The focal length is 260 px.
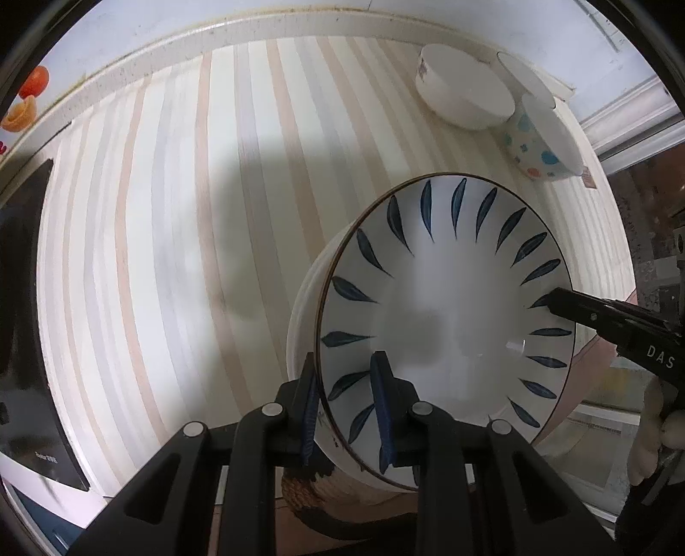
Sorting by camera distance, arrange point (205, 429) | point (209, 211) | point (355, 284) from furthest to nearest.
1. point (209, 211)
2. point (355, 284)
3. point (205, 429)

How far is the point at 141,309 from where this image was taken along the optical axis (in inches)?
6.76

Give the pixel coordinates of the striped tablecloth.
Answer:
(192, 213)

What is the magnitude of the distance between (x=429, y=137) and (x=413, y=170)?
0.057 metres

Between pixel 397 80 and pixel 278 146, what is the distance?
190mm

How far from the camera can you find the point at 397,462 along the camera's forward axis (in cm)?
6.2

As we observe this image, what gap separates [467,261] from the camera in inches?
5.81

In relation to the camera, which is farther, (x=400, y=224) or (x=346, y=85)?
(x=346, y=85)

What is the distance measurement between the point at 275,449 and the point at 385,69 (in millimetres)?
401

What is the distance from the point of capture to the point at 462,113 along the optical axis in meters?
0.215

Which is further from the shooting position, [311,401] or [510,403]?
[510,403]

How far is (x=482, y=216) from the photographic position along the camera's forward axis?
137 mm

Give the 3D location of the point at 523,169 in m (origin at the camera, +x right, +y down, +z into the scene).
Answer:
(0.212, -0.147, 0.248)

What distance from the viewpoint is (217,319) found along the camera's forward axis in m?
0.184

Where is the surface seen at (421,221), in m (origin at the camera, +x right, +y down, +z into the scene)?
(0.037, -0.035, 0.132)

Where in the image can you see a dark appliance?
[25,342]

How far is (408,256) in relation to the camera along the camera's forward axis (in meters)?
0.137

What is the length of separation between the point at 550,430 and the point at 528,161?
1.068 feet

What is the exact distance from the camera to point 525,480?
46 millimetres
